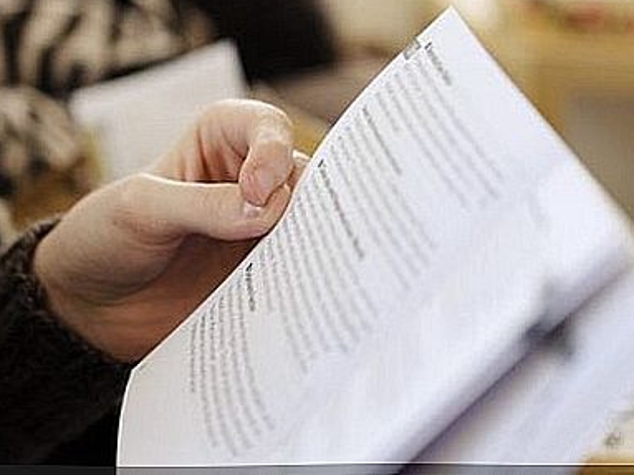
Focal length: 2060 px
Estimate the camera's range to the book seen at column 416, row 297. Report lengths in centimeters. 86.0 cm
For point column 144, row 292 and point column 547, row 364, whose distance to the camera is larger? point column 144, row 292
Tell me the distance between the book seen at column 416, row 297 and point column 547, row 364. Report lengths in centimeters. 6.3 cm
